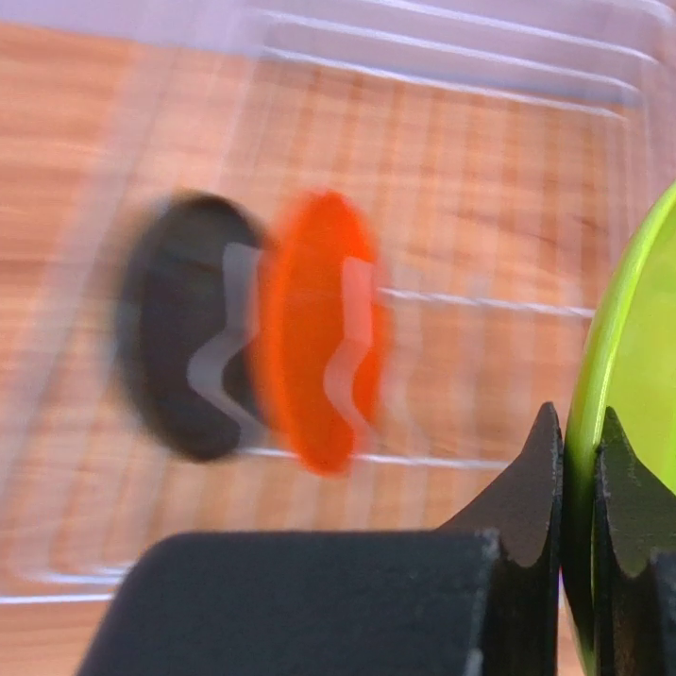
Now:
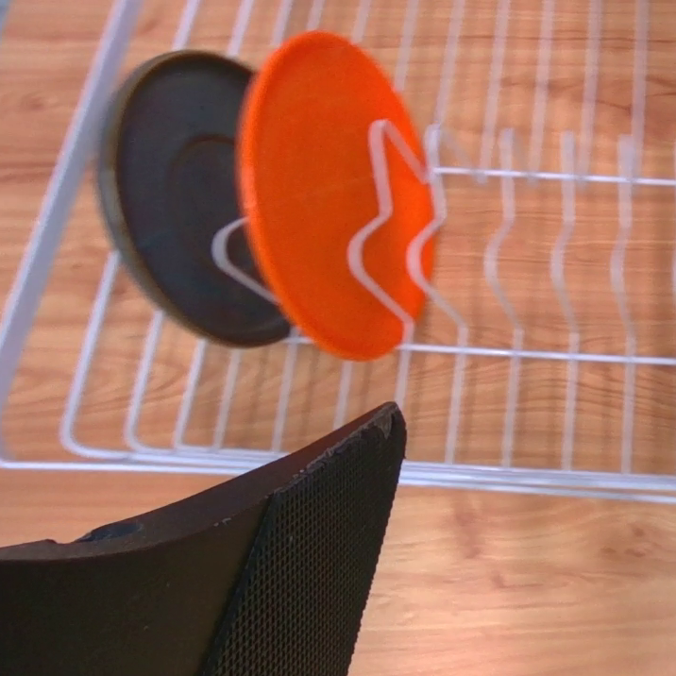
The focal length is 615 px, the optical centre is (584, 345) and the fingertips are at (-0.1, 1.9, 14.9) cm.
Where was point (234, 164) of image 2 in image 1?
[235, 300]
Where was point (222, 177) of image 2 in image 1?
[208, 303]
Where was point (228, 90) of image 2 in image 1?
[222, 226]
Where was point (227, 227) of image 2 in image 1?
[224, 357]
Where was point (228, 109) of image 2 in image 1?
[220, 242]
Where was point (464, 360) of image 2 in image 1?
[417, 469]
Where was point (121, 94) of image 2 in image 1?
[145, 238]
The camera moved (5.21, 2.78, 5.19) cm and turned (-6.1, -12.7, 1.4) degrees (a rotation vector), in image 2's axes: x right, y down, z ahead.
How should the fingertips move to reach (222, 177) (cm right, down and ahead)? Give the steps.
Same point in image 1: (208, 303)
Lens distortion: small
With the camera's turn undone = (208, 303) rotated by (6.1, 12.7, -1.4) degrees = (371, 251)
Disparity in x = 371 - 222 = 149 px
Pixels from centre = 371 - 584 = -213 px
Depth = (focal length * move right - pixels from centre * move ahead) / disparity = (615 * 5.21 - (-213) * 5.19) / 149 = (3204.15 - (-1105.47)) / 149 = 4309.62 / 149 = 28.9 cm
Right of the camera: about -17.2 cm
Down from the camera: about -8.0 cm
Offset = (right, down, depth) - fingertips = (-17.2, -8.0, 28.9) - (-0.1, 1.9, 14.9) = (-17.1, -9.9, 14.0) cm
Between the fingers? no
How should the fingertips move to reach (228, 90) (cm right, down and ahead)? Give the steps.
Same point in image 1: (222, 226)
Lens distortion: small
With the camera's turn undone = (222, 226) rotated by (6.1, 12.7, -1.4) degrees = (377, 178)
Disparity in x = 377 - 228 = 149 px
Pixels from centre = 377 - 584 = -207 px
Depth = (focal length * move right - pixels from centre * move ahead) / disparity = (615 * 5.21 - (-207) * 5.19) / 149 = (3204.15 - (-1074.33)) / 149 = 4278.48 / 149 = 28.7 cm
Right of the camera: about -16.9 cm
Down from the camera: about -12.1 cm
Offset = (right, down, depth) - fingertips = (-16.9, -12.1, 28.7) - (-0.1, 1.9, 14.9) = (-16.8, -14.0, 13.8) cm
Between the fingers? no
